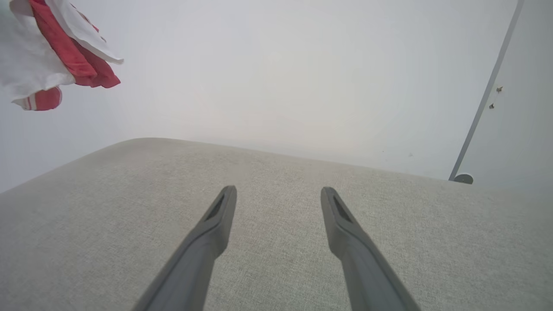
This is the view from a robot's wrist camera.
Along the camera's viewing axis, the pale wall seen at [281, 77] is 538 mm out.
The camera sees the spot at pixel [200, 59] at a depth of 587 mm.
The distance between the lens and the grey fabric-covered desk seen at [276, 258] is 208 mm.
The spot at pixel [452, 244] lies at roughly 216 mm from the camera.
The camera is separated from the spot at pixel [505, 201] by 286 mm.
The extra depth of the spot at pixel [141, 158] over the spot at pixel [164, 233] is 184 mm.
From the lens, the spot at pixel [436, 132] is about 481 mm away.
